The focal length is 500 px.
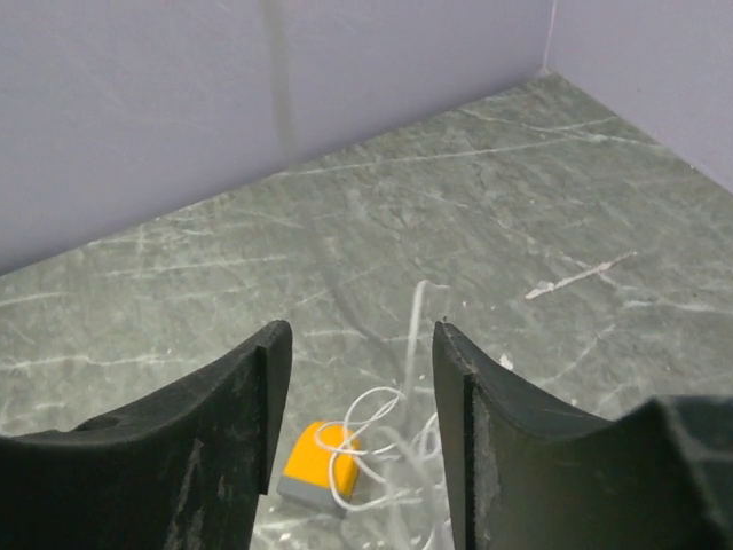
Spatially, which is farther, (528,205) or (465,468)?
(528,205)

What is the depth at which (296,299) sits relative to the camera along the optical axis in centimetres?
43.9

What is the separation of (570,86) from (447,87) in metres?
0.15

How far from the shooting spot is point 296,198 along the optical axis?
0.53 metres

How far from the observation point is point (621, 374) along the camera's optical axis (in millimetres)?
345

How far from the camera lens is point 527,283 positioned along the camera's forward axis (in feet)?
1.34

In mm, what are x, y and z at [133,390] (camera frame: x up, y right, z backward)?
(-93, -189, -406)

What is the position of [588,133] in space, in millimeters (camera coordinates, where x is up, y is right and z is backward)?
(151, 237, -522)

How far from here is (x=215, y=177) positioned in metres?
0.56

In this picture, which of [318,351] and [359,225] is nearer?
[318,351]

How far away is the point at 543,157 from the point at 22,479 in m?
0.53

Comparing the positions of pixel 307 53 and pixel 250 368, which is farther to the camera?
pixel 307 53

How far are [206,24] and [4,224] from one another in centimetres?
29.3

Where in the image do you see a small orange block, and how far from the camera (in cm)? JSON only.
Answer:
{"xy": [318, 464], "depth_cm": 31.9}

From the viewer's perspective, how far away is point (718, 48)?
1.334 feet

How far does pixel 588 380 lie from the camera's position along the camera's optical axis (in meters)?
0.35

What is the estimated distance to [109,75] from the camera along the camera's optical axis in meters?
0.46

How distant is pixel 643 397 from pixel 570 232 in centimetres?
16.1
